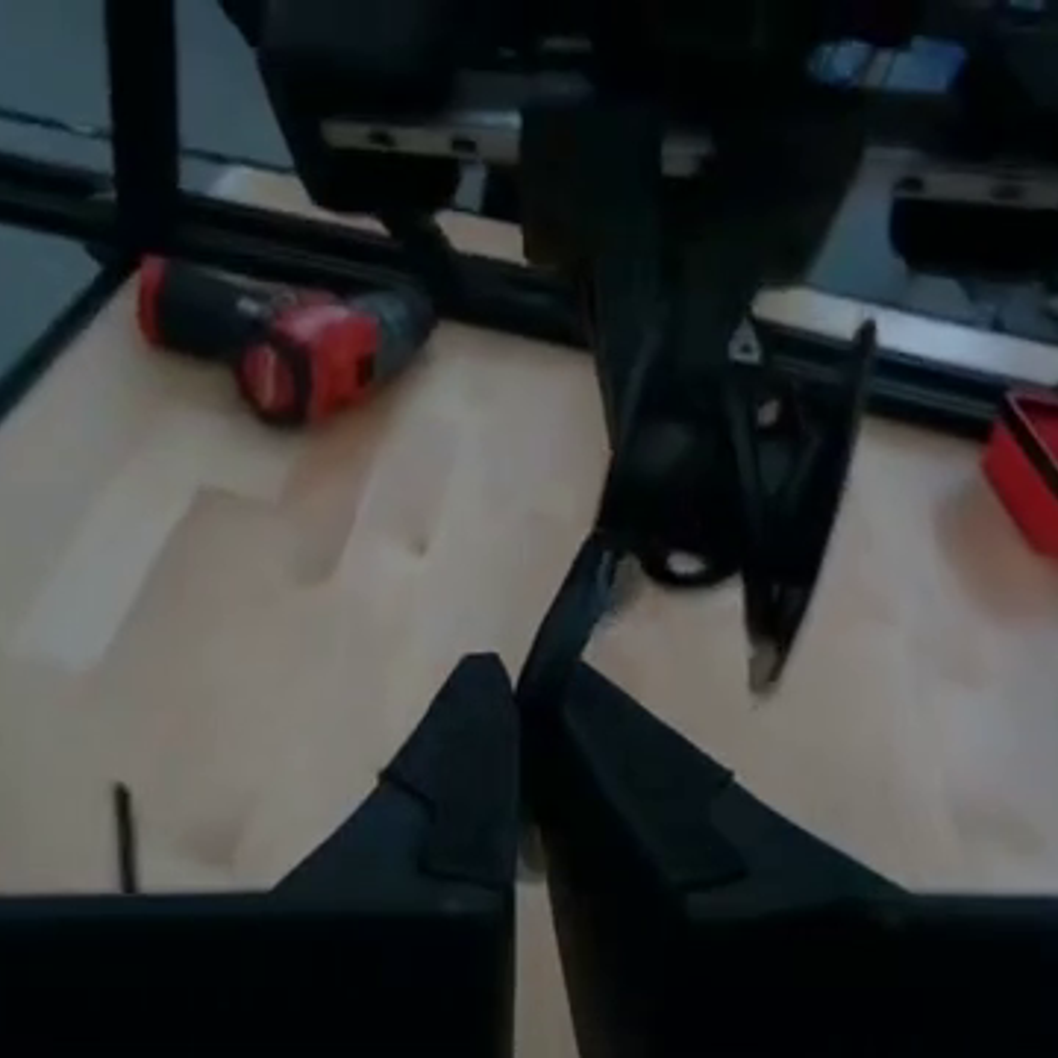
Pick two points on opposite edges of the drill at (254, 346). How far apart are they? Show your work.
Actual span ~ 16.4 cm
Edge pixels: (144, 333), (406, 365)
Span in pixels = sqrt((406 - 144)**2 + (365 - 333)**2) = 264 px
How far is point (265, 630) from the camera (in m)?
0.444
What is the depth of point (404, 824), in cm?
6.6
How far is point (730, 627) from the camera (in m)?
0.497
